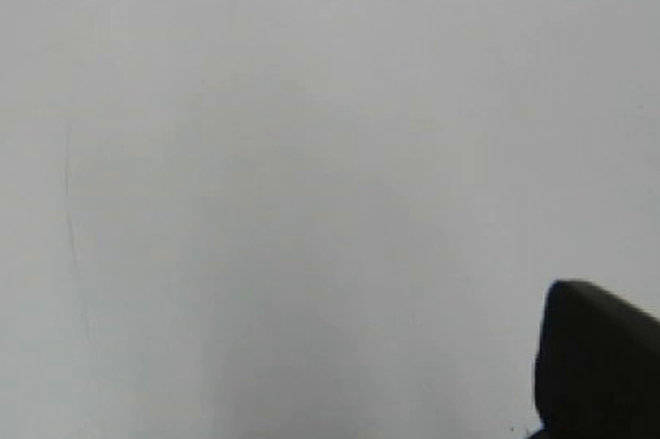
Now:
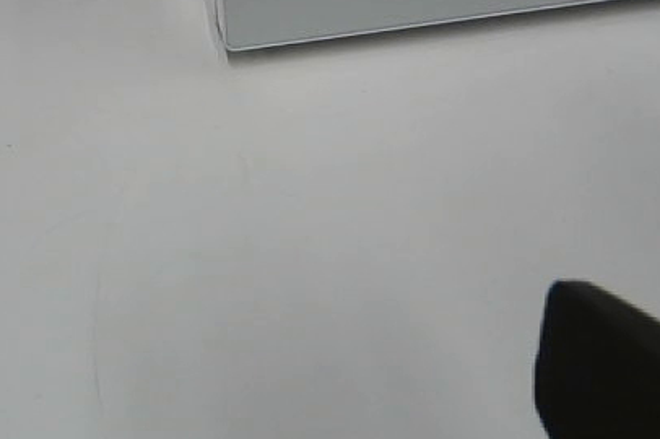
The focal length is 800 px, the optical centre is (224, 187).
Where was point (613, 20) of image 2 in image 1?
out of view
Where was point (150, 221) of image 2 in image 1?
[123, 56]
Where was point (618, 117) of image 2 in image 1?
out of view
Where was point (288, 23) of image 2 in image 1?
out of view
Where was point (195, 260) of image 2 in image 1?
[175, 104]
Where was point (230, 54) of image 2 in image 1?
out of view
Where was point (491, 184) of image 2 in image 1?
[514, 13]
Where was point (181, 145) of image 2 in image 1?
out of view
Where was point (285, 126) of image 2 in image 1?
out of view
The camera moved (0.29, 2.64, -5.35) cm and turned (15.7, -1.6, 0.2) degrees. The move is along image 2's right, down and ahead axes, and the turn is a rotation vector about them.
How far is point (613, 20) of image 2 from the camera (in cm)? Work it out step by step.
Same point in image 1: out of view, so can't triangulate
Estimated depth ≈ 54.8 cm
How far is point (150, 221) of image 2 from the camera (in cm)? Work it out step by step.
Same point in image 1: (123, 56)
Lens distortion: small
Without the rotation = (123, 56) rotated by (-15.7, 1.6, -0.2) degrees = (146, 277)
Shift in y = 277 - 221 = 56 px
Pixels from centre = 277 - 187 = 90 px
Depth = (focal length · move down - pixels from centre · move ahead) / shift = (800 · 2.64 - 90 · (-5.35)) / 56 = (2112 - (-481.5)) / 56 = 2593.5 / 56 = 46.3 cm
